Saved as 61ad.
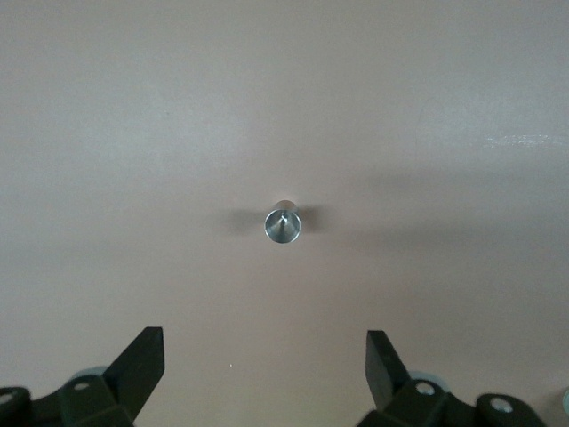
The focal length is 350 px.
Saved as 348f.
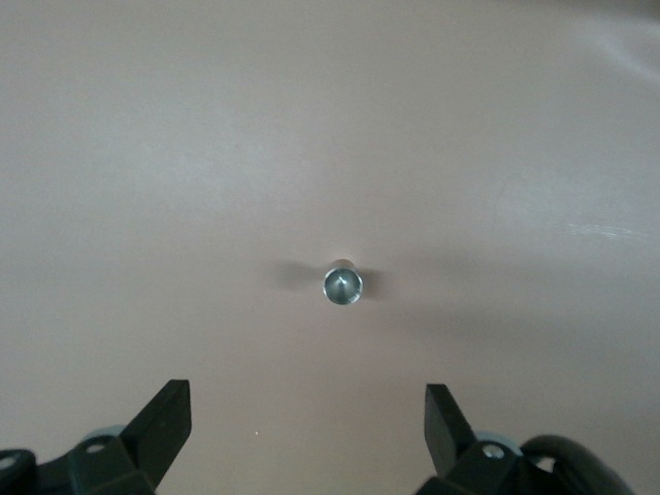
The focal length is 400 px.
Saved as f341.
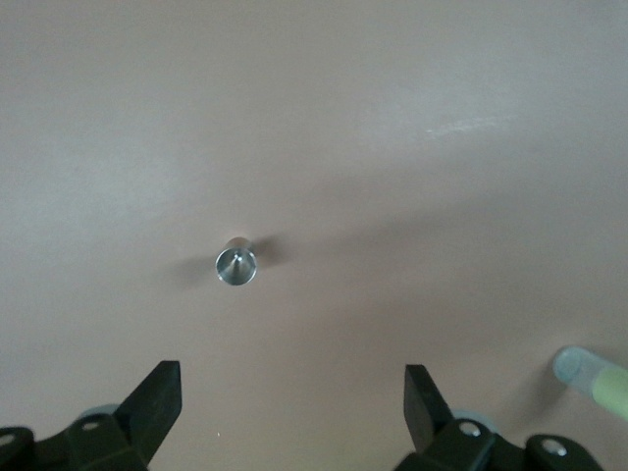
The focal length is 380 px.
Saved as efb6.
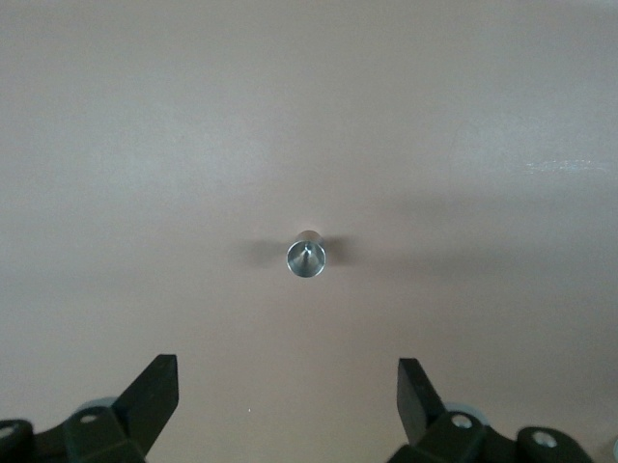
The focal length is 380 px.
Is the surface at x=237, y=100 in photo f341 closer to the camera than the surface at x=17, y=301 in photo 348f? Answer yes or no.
yes
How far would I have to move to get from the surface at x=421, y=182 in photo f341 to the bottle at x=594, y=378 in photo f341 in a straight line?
44.0 centimeters
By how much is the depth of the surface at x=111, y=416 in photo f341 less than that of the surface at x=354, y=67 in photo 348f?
46.9 centimeters
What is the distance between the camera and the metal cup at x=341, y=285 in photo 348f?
51.1 centimeters
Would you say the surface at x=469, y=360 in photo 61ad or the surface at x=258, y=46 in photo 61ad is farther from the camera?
the surface at x=469, y=360 in photo 61ad
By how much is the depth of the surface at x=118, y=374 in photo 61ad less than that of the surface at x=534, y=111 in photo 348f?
46.2 centimeters
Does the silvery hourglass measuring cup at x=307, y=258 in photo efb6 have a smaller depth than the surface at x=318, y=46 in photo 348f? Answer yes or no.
yes
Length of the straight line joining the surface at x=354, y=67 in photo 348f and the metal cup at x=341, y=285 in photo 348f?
32.0 centimeters
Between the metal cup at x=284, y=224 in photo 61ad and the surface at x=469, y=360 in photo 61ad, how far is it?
44.2 centimeters
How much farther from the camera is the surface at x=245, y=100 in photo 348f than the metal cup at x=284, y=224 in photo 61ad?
11.5 centimeters
